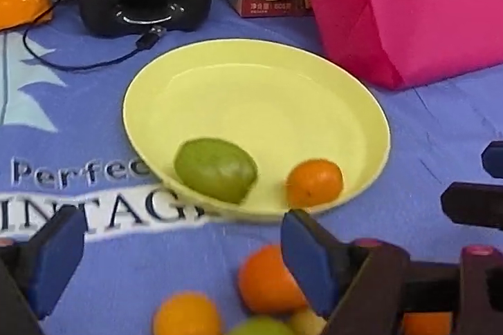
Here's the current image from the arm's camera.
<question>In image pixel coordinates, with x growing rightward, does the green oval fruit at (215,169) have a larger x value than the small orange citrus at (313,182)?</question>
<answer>no</answer>
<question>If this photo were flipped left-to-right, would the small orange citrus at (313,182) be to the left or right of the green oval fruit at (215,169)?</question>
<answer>left</answer>
